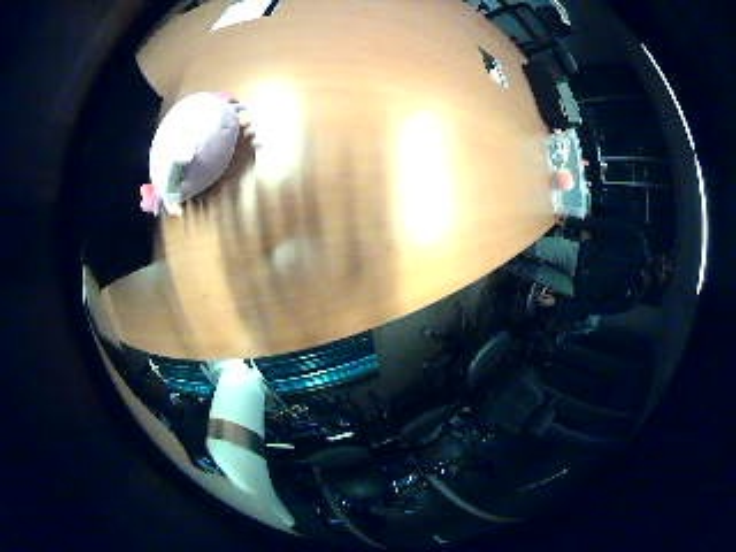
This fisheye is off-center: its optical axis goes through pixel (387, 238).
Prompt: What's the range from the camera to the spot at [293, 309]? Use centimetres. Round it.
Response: I'd say 21 cm.

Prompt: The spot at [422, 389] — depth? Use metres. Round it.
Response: Somewhere near 1.54 m.

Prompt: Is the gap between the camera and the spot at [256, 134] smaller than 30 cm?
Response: Yes.

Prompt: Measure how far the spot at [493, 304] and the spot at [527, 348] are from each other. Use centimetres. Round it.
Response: It's about 87 cm.

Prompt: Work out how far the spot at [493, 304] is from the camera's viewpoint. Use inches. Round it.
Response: Estimated at 76 in.

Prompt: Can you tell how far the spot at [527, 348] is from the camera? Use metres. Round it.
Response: It's 1.09 m away.

